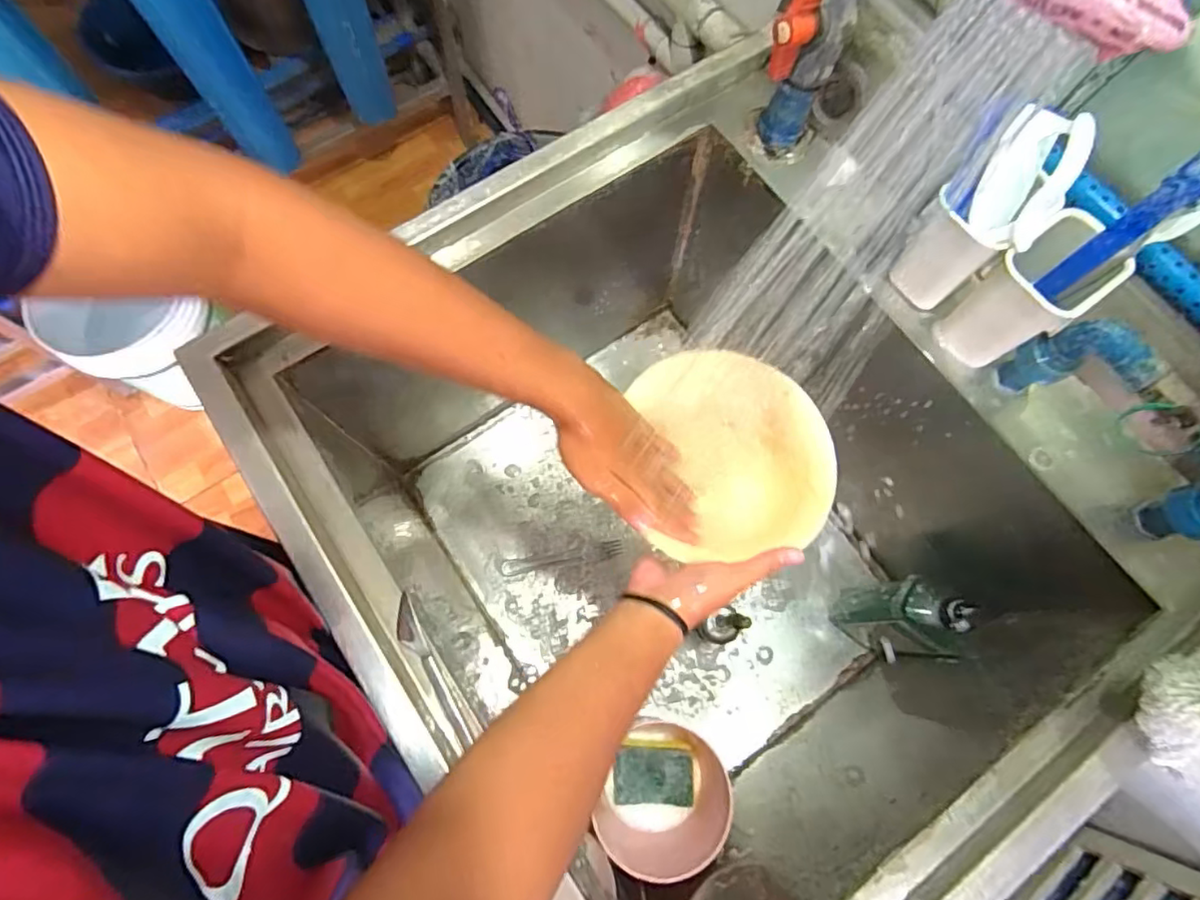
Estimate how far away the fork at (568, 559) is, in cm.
87.4
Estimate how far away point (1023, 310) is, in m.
0.48
